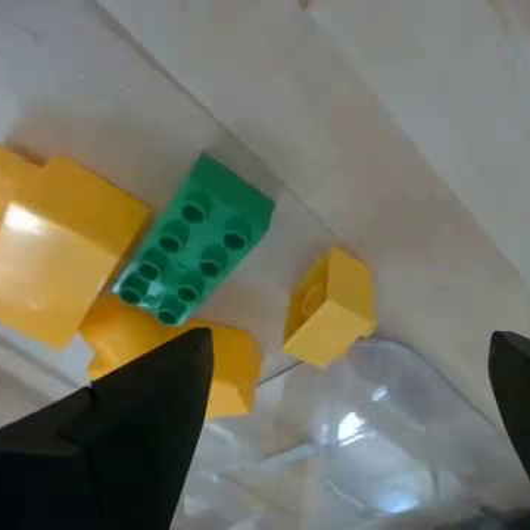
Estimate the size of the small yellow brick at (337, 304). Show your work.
Actual span ≈ 4.5 cm
Opposite edges: (301, 360), (365, 263)
Span in the image = √((365 − 301)² + (360 − 263)²) = 116 px
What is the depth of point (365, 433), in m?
0.263
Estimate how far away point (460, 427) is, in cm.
25.2
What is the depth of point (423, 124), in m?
0.155
